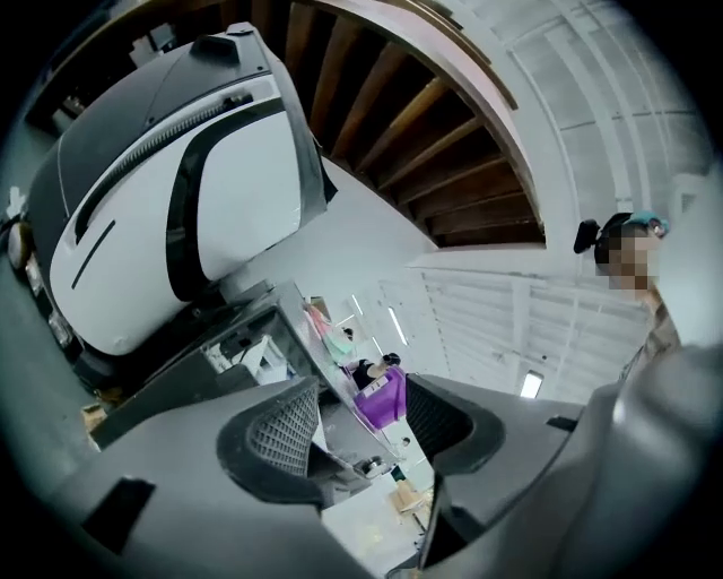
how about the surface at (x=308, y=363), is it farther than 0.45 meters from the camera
No
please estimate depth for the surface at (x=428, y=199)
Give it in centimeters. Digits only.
142.4
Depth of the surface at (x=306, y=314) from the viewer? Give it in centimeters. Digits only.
49.2
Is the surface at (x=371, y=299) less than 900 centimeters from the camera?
Yes
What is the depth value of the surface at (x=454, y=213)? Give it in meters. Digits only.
1.413
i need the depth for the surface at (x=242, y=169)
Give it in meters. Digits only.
0.253
